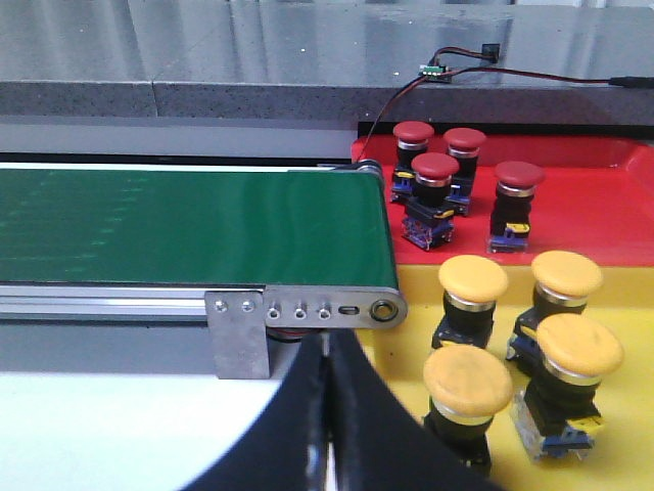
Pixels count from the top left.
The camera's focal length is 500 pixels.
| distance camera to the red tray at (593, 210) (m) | 0.498 |
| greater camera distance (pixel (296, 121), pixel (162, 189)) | pixel (296, 121) |
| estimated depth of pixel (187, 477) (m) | 0.262 |
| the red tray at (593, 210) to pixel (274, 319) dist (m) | 0.368 |
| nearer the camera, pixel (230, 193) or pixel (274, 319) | pixel (274, 319) |
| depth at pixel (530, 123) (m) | 0.567 |
